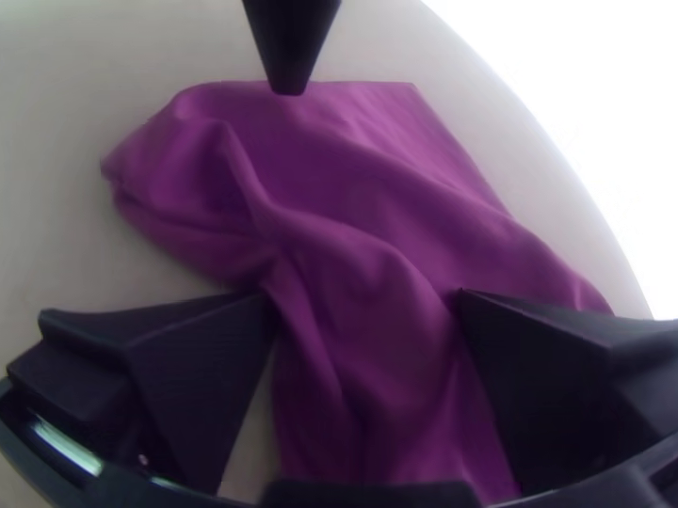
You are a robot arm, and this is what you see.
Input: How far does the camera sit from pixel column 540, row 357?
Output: From the viewpoint of this photo, pixel column 540, row 357 is 0.063 meters away.
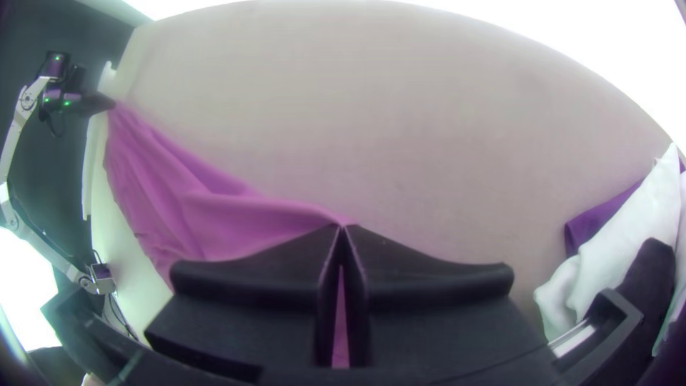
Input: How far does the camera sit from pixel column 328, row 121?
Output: From the viewpoint of this photo, pixel column 328, row 121 is 0.180 meters away.
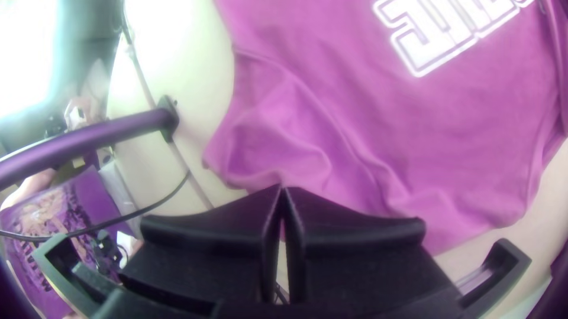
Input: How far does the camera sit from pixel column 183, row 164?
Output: From the viewpoint of this photo, pixel column 183, row 164 is 0.237 meters away.
